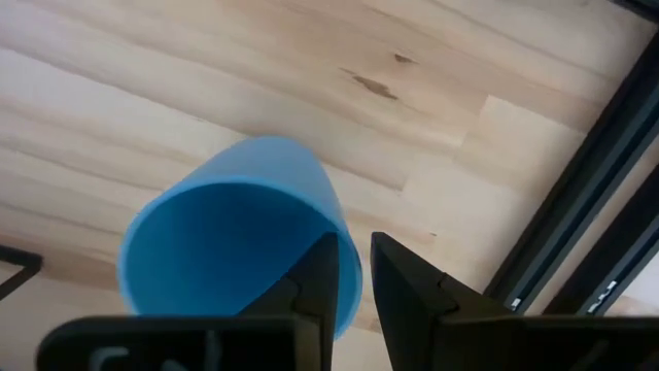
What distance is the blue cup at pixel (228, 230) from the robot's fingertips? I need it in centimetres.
roughly 9 centimetres

